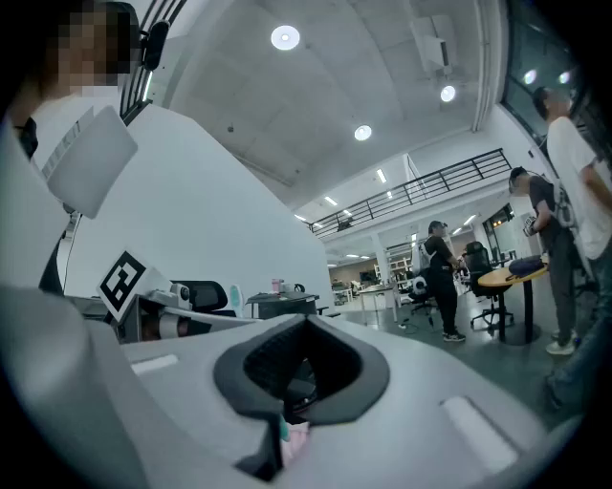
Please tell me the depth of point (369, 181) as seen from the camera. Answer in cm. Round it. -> 676 centimeters
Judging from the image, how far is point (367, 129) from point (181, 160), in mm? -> 4573 millimeters
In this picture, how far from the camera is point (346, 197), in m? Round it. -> 7.89 meters
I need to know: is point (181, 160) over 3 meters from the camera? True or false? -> false
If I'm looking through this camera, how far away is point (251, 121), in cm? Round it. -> 393 centimeters
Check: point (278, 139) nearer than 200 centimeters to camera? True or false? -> false
